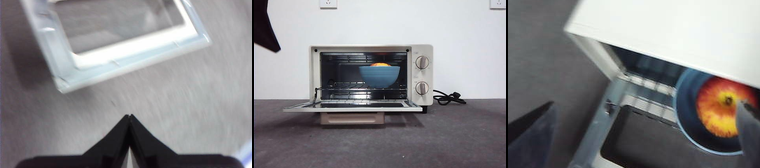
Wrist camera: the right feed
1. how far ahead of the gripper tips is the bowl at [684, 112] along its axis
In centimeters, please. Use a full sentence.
In the pointing direction, the distance still to close between the jaws and the bowl at [684, 112] is 21.4cm.
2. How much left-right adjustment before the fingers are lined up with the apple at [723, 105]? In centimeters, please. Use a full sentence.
I need to move sideways to line up with the apple at [723, 105], and the move is 8.4cm to the right.
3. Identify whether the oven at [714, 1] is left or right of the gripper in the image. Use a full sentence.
In this image, the oven at [714, 1] sits on the gripper's right.
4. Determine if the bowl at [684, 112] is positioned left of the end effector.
No.
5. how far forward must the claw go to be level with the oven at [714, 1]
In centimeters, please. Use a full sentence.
The forward offset of the oven at [714, 1] from the gripper's fingertips along the approach axis is 23.0cm.
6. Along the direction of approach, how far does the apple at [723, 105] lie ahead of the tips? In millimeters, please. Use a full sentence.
The remaining forward travel before the fingers are even with the apple at [723, 105] is 195mm.
